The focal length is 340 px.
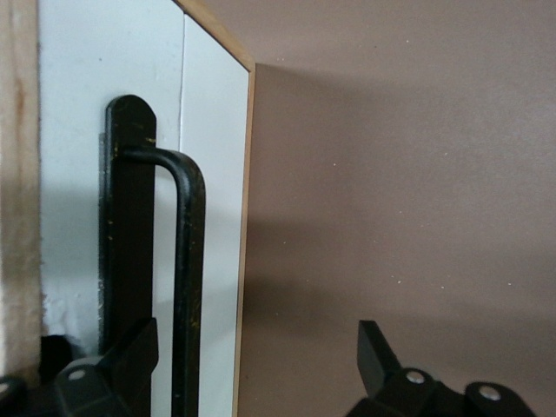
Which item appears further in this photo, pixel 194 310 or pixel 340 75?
pixel 340 75

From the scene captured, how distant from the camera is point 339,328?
282 millimetres

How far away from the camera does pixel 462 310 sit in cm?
25.7

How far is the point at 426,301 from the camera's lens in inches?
10.36

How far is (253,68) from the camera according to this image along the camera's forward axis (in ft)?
0.922

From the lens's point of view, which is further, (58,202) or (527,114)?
(527,114)

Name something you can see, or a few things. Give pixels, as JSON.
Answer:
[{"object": "black wire handle", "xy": [187, 287]}]

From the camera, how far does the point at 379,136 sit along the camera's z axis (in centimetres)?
26.4

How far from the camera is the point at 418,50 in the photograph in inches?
9.96

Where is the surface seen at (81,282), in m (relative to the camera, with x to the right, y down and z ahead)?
(-0.073, 0.026, 0.122)

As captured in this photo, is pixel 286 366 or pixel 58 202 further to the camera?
pixel 286 366

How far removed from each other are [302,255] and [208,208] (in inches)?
3.93

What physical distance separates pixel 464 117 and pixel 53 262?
10.50 inches

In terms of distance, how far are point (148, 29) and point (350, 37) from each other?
0.566 ft

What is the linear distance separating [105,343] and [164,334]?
41 mm

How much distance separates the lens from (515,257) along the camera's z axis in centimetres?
24.5

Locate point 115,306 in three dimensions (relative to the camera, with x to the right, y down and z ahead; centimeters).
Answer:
(-6.7, 3.8, 13.6)

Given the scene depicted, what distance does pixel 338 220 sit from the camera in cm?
27.7
